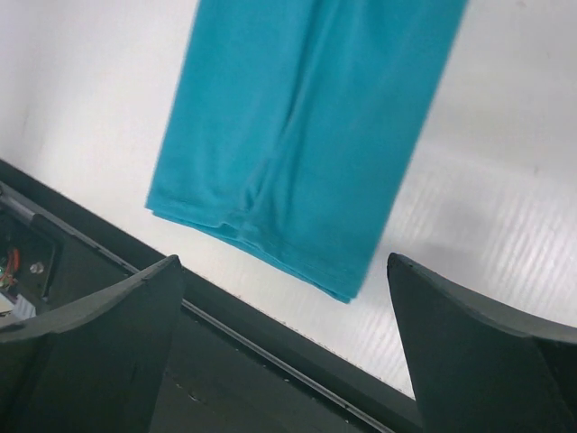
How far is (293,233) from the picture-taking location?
26.8 centimetres

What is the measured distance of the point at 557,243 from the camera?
0.203 m

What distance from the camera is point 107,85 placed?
362 mm

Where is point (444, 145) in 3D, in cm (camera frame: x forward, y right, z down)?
(22.8, 10.1, -4.9)

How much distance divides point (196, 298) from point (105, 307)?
0.235 metres

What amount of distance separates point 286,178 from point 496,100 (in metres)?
0.148

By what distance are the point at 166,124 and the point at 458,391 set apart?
0.316 metres

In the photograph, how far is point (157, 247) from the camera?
13.14 inches

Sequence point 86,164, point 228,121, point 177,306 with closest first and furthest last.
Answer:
point 177,306
point 228,121
point 86,164

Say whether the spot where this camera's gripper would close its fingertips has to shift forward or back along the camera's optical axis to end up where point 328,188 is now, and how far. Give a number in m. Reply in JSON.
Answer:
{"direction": "forward", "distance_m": 0.109}

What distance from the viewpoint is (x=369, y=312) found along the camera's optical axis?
24.9 cm

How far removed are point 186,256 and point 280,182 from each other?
0.116m

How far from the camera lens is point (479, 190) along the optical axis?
0.721 ft

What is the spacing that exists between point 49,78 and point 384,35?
38.3 cm

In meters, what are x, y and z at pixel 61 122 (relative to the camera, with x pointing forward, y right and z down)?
(0.395, -0.258, -0.112)

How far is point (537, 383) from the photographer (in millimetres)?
61

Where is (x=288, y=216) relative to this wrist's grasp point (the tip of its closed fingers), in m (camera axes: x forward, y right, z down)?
(0.121, 0.001, -0.021)

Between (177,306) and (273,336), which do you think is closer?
(177,306)

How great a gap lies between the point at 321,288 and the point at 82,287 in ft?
0.895

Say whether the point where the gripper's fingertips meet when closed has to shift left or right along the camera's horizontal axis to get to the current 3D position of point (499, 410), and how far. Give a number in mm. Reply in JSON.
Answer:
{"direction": "right", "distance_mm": 45}

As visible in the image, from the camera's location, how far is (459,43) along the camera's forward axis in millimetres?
224

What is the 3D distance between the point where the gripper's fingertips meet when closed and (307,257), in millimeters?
115

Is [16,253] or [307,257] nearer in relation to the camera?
[307,257]

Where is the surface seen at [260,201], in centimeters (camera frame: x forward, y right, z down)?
(27.1, -2.3, -1.5)

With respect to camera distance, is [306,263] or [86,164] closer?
[306,263]

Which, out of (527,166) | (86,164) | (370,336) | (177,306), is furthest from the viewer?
(86,164)

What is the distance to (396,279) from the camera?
13.9cm
